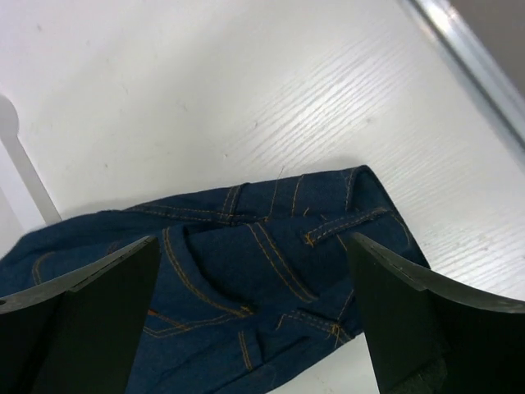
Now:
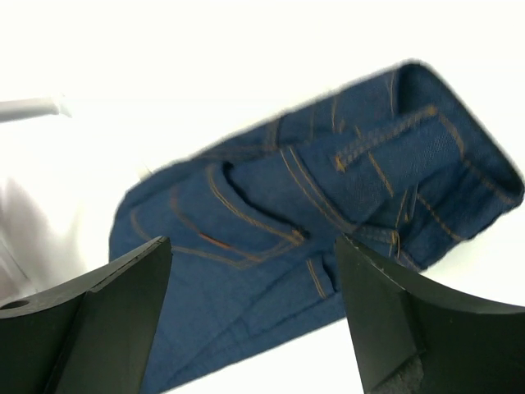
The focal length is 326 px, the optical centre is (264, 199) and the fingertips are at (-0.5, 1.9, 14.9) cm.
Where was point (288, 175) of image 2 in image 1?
[255, 247]
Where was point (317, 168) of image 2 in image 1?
[286, 243]
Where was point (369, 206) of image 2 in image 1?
[333, 282]
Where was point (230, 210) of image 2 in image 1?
[179, 277]
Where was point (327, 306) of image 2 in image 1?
[252, 379]
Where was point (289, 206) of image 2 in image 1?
[247, 279]
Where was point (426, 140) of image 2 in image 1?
[383, 229]
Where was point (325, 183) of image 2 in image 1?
[293, 257]
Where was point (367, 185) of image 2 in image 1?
[333, 262]
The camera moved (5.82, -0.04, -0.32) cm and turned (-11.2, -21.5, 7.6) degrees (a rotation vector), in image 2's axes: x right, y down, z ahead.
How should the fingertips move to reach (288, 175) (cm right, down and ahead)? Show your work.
Match in image 1: (255, 247)
Lens distortion: small
Without the rotation = (255, 247) rotated by (11.2, 21.5, -7.6) degrees = (384, 176)
Shift in x = 384 - 288 = 96 px
Pixels from centre = 384 - 264 = 120 px
Depth = (focal length * move right - pixels from centre * move ahead) / shift = (326 * 5.82 - 120 * (-0.32)) / 96 = (1897.32 - (-38.4)) / 96 = 1935.72 / 96 = 20.2 cm
Right of the camera = (x - centre x) * depth / focal length = (288 - 264) * 20.2 / 326 = 1.5 cm
Down from the camera = (y - centre y) * depth / focal length = (175 - 199) * 20.2 / 326 = -1.5 cm
Offset = (right, down, depth) - fingertips = (1.5, -1.5, 20.2) - (-0.5, 1.9, 14.9) = (2.0, -3.4, 5.3) cm
Between the fingers? no
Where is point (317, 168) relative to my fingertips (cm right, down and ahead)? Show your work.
Match in image 1: (286, 243)
Lens distortion: small
Without the rotation = (286, 243) rotated by (11.2, 21.5, -7.6) degrees = (420, 167)
Shift in x = 420 - 317 = 103 px
Pixels from centre = 420 - 264 = 156 px
Depth = (focal length * move right - pixels from centre * move ahead) / shift = (326 * 5.82 - 156 * (-0.32)) / 103 = (1897.32 - (-49.92)) / 103 = 1947.24 / 103 = 18.9 cm
Right of the camera = (x - centre x) * depth / focal length = (317 - 264) * 18.9 / 326 = 3.1 cm
Down from the camera = (y - centre y) * depth / focal length = (168 - 199) * 18.9 / 326 = -1.8 cm
Offset = (right, down, depth) - fingertips = (3.1, -1.8, 18.9) - (-0.5, 1.9, 14.9) = (3.6, -3.7, 4.0) cm
Between the fingers? no
